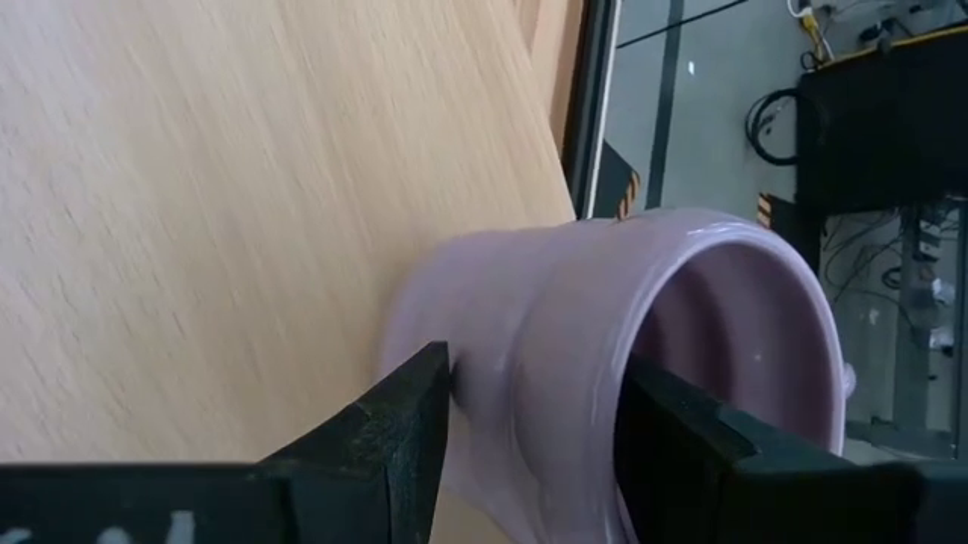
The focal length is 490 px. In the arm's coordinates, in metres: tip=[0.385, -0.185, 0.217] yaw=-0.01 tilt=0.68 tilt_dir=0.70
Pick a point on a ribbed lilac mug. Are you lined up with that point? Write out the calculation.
Ribbed lilac mug: at (605, 348)
Where the gripper would land if it went straight down: (392, 338)
Error right in the image ≈ -0.004 m
Error up in the image ≈ 0.004 m
Image right, in the arm's axes = (cos(yaw), sin(yaw)) = (cos(-0.01), sin(-0.01)) = (1.000, -0.010)
Image up, in the arm's axes = (-sin(yaw), cos(yaw)) = (0.010, 1.000)
Move = error right × image right + error up × image up = -0.004 × (1.000, -0.010) + 0.004 × (0.010, 1.000) = (-0.004, 0.004) m
Goal = tip + move = (0.385, -0.185) + (-0.004, 0.004) = (0.381, -0.181) m
Length of the move = √((-0.004)² + 0.004²) = 0.006 m
Lined up (within 0.02 m)? 0.006 < 0.02, so yes
